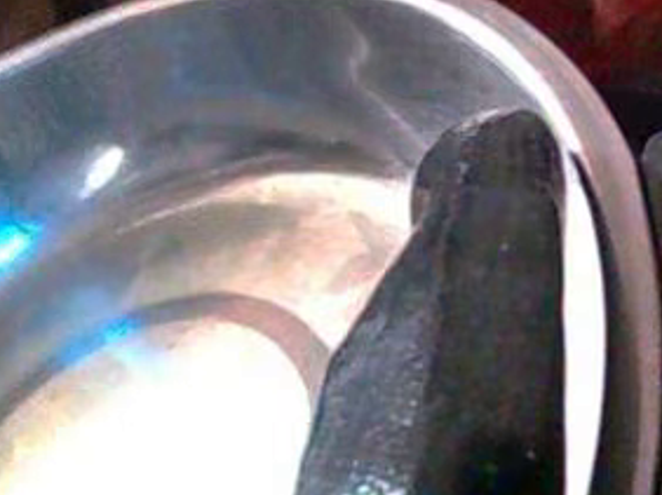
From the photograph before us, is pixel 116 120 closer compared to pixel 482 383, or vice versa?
pixel 482 383

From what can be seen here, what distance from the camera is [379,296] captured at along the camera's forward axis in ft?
0.242

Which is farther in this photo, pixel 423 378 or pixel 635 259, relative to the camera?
pixel 635 259

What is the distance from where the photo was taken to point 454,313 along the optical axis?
67mm

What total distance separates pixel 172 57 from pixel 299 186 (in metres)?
0.035

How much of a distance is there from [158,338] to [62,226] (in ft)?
0.110

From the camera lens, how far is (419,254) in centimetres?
7.4

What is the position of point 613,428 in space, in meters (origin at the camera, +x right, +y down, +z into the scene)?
(0.023, 0.015, 0.078)

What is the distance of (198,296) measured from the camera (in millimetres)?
183

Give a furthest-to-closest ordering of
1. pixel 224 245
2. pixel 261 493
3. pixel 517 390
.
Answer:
pixel 224 245, pixel 261 493, pixel 517 390

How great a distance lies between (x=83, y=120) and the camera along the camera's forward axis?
19.4cm

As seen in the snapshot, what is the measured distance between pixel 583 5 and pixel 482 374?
0.901m

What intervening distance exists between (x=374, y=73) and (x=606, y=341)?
0.089 meters

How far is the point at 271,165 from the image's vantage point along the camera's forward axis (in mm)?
185

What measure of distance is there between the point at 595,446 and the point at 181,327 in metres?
0.113

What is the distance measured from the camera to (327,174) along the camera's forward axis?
17.8 cm

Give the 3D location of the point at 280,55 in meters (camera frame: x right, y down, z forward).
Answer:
(-0.009, -0.035, 0.175)

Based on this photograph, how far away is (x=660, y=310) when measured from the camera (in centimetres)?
8.2

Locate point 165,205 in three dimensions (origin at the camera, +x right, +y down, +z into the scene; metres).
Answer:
(-0.031, -0.009, 0.195)

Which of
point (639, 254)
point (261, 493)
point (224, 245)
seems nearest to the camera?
point (639, 254)

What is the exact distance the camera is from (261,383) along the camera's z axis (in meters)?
0.163
